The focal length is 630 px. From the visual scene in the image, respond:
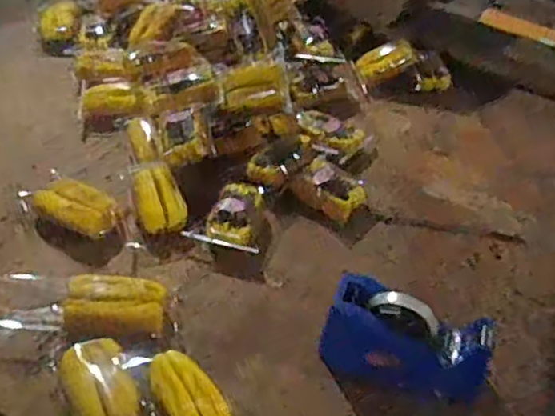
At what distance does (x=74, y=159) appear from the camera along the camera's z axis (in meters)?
1.021

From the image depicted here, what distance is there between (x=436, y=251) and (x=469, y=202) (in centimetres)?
11.6

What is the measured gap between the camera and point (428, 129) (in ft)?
3.725

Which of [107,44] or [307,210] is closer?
[307,210]

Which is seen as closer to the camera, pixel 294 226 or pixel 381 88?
pixel 294 226

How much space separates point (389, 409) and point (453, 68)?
2.378 ft

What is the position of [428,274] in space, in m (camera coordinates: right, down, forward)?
(0.221, 0.097, 0.924)

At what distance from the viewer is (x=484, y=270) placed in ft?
3.040

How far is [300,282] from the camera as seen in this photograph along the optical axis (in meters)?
0.874

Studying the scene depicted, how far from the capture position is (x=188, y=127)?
0.948 m

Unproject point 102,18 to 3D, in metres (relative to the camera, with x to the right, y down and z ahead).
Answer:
(-0.341, -0.372, 1.244)

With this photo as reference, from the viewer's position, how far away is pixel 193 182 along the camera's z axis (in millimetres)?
943

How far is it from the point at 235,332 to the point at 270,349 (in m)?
0.049

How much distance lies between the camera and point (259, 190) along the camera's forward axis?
94.3 cm

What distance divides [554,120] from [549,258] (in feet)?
1.010

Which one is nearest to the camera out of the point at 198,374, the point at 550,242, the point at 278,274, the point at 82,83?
the point at 198,374

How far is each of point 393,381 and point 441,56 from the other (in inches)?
28.10

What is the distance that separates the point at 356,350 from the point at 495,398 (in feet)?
0.554

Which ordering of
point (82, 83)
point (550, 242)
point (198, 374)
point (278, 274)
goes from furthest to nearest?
point (82, 83) > point (550, 242) > point (278, 274) > point (198, 374)

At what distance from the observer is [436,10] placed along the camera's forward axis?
1.250 meters

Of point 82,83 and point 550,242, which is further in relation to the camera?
point 82,83

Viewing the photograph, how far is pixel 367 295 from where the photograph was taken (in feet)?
2.469

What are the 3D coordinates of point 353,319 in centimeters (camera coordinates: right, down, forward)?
(8.9, 13.1, 74.1)
